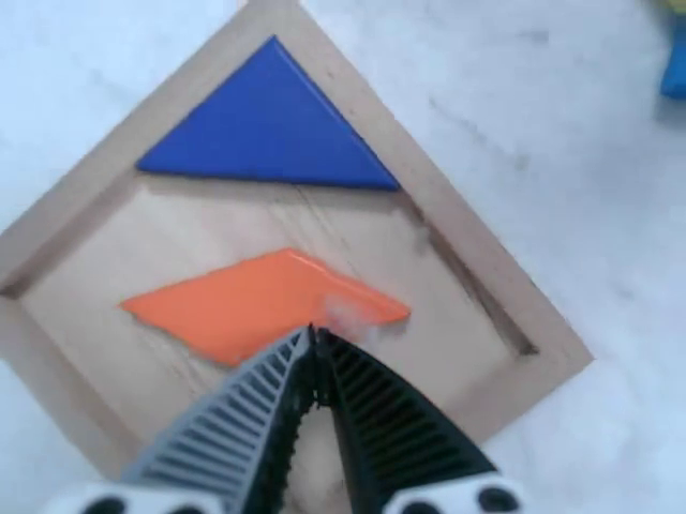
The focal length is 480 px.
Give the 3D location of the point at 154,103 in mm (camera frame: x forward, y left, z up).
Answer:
(121, 47, 39)

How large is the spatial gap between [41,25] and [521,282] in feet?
0.460

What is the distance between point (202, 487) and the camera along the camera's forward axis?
0.262 feet

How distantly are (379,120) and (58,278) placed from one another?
0.311 ft

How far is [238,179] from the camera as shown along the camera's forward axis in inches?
4.87

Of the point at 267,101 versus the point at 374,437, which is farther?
the point at 267,101

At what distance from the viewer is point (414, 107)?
0.123 meters

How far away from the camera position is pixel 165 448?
86mm

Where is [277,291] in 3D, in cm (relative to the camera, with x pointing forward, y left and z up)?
(12.6, 1.7, -0.9)

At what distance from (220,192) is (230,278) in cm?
2.3

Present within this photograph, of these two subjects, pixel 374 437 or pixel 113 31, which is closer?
pixel 374 437

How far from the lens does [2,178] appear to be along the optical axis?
13.1cm

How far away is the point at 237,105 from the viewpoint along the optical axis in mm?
118

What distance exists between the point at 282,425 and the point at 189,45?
0.317ft

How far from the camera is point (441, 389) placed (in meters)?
0.126

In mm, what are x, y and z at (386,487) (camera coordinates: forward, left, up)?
(81, -7, -38)

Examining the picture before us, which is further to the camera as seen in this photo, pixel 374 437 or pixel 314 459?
pixel 314 459

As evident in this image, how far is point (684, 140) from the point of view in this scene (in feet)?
0.393

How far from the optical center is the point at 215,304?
128mm

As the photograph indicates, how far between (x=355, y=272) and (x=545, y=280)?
48 millimetres

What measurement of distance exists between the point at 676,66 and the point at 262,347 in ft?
0.399
